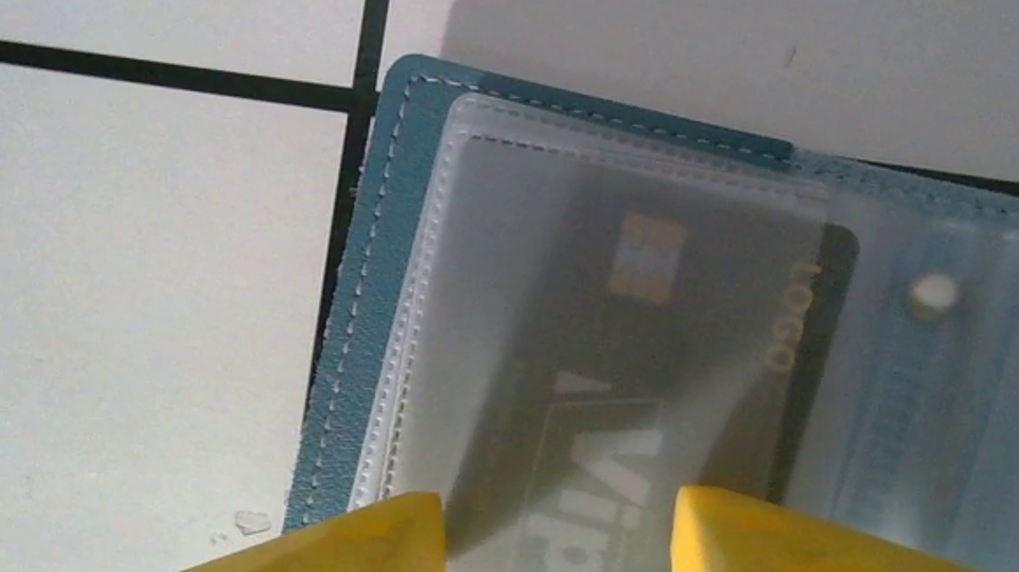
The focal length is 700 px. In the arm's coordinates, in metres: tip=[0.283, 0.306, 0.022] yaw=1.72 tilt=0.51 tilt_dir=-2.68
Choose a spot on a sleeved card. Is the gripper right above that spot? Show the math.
Sleeved card: pixel (632, 371)
Going straight down, the gripper lands at: (567, 509)
Offset right in the image ≈ 0.010 m
Offset up in the image ≈ 0.020 m
Image right, in the arm's axes = (cos(yaw), sin(yaw)) = (cos(1.72), sin(1.72)) = (-0.149, 0.989)
Image up, in the arm's axes = (-sin(yaw), cos(yaw)) = (-0.989, -0.149)
Move = offset right × image right + offset up × image up = 0.010 × (-0.149, 0.989) + 0.020 × (-0.989, -0.149) = (-0.021, 0.007) m
New position = tip + move = (0.283, 0.306) + (-0.021, 0.007) = (0.262, 0.313) m
Distance to move = √((-0.021)² + 0.007²) = 0.022 m
Lined up (within 0.02 m)? 0.022 ≥ 0.02, so no
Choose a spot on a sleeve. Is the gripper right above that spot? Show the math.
Sleeve: pixel (439, 283)
Going straight down, the gripper lands at: (567, 509)
Offset right in the image ≈ -0.017 m
Offset up in the image ≈ 0.033 m
Image right, in the arm's axes = (cos(yaw), sin(yaw)) = (cos(1.72), sin(1.72)) = (-0.149, 0.989)
Image up, in the arm's axes = (-sin(yaw), cos(yaw)) = (-0.989, -0.149)
Move = offset right × image right + offset up × image up = -0.017 × (-0.149, 0.989) + 0.033 × (-0.989, -0.149) = (-0.030, -0.022) m
New position = tip + move = (0.283, 0.306) + (-0.030, -0.022) = (0.253, 0.284) m
Distance to move = √((-0.030)² + (-0.022)²) = 0.037 m
Lined up (within 0.02 m)? 0.037 ≥ 0.02, so no
